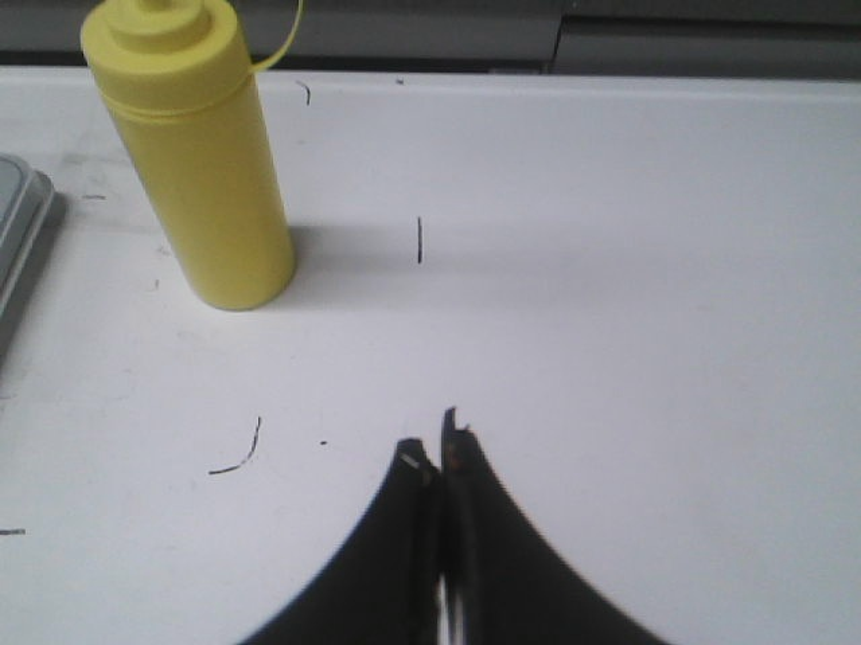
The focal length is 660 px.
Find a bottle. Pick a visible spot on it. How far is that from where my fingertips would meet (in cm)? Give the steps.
Where the fingertips would meet: pixel (443, 488), depth ≈ 11.7 cm
Bottle: pixel (168, 61), depth ≈ 24.9 cm
Forward = object depth - fingertip depth = 24.9 - 11.7 = 13.2 cm
Right of the fingertips ≈ -9.9 cm
Down from the fingertips ≈ -12.4 cm
Distance = sqrt(forward^2 + right^2 + down^2) = sqrt(13.2^2 + (-9.9)^2 + (-12.4)^2) = 20.6 cm
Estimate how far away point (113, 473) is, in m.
0.33
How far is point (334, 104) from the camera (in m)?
0.48
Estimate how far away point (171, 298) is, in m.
0.38
